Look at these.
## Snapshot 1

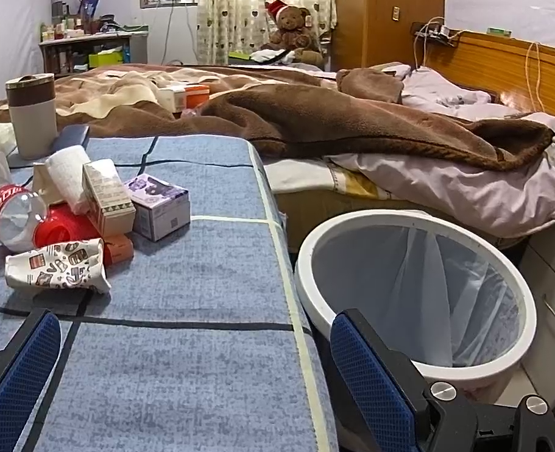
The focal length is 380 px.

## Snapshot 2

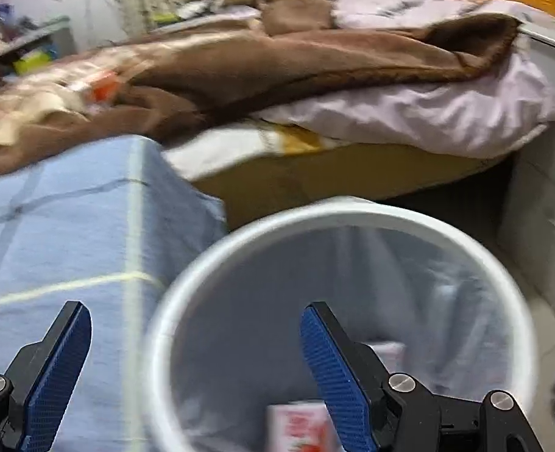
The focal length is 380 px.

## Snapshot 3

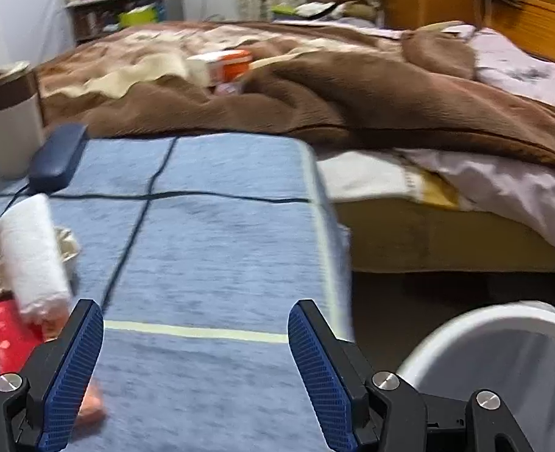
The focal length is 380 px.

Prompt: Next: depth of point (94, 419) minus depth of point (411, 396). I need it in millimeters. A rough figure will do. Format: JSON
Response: {"value_mm": 92}

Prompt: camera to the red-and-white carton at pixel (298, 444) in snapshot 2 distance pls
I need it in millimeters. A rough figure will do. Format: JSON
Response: {"value_mm": 267}

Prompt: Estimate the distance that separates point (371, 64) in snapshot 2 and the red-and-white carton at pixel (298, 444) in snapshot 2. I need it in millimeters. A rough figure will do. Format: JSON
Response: {"value_mm": 623}

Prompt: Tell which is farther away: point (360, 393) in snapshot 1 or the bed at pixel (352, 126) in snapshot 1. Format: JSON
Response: {"value": "bed at pixel (352, 126) in snapshot 1"}

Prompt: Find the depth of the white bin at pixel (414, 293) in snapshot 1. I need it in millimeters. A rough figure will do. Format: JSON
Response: {"value_mm": 430}

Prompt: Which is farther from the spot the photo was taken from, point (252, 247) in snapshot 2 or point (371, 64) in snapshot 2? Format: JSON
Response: {"value": "point (371, 64) in snapshot 2"}

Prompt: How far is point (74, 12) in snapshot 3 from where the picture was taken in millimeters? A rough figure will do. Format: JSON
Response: {"value_mm": 1925}

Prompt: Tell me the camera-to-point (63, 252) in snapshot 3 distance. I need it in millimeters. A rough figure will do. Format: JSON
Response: {"value_mm": 242}

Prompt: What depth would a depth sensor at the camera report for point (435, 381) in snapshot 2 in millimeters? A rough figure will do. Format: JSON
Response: {"value_mm": 297}

